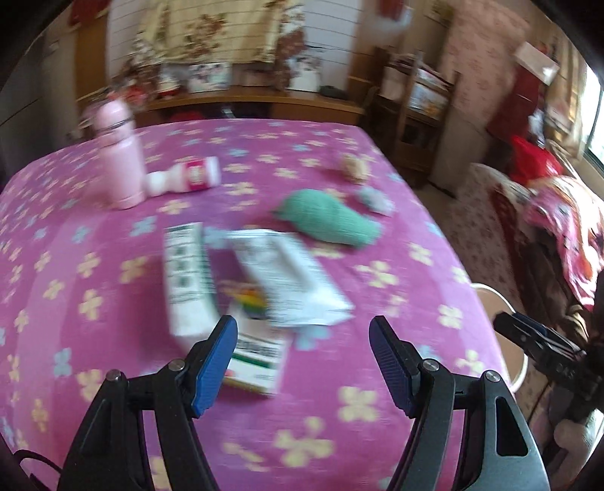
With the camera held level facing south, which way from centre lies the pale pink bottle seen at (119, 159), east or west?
East
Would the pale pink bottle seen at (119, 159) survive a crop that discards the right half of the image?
Yes
